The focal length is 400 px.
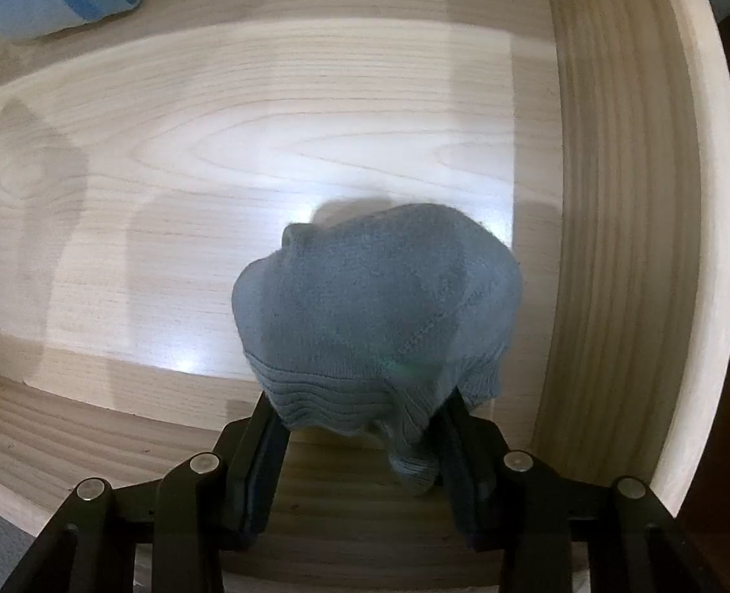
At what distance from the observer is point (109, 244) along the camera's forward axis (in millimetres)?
166

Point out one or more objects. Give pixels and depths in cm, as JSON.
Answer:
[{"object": "wooden drawer", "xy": [619, 209], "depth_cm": 11.3}]

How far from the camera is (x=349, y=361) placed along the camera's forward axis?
8.8 centimetres

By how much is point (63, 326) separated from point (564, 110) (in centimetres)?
28.1

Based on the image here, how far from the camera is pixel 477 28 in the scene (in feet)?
0.484

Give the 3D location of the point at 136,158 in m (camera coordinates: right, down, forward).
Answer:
(-0.110, -0.066, 0.159)

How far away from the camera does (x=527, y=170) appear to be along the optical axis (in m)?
0.157

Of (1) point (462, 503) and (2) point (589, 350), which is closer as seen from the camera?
(1) point (462, 503)

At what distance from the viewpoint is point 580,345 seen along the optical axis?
0.459 ft

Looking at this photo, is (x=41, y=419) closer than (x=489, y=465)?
No

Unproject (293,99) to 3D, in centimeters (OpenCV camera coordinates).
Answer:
(-3.1, -8.6, 15.5)

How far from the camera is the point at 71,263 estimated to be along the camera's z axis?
6.62 inches

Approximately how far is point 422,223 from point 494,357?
0.041 m

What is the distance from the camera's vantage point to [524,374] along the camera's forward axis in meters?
0.171

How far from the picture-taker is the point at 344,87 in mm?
154

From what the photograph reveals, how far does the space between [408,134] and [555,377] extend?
0.410ft

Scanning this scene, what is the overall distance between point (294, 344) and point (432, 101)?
12.4 centimetres
